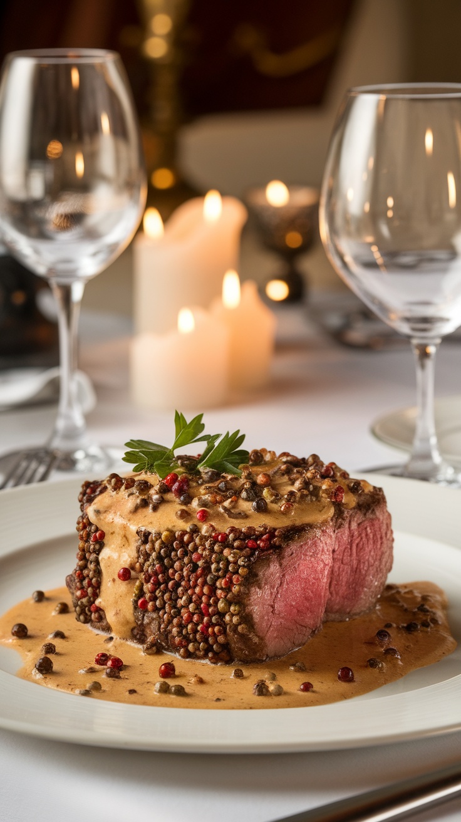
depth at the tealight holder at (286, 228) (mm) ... 1026
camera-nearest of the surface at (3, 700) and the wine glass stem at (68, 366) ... surface at (3, 700)
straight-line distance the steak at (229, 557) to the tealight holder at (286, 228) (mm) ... 535
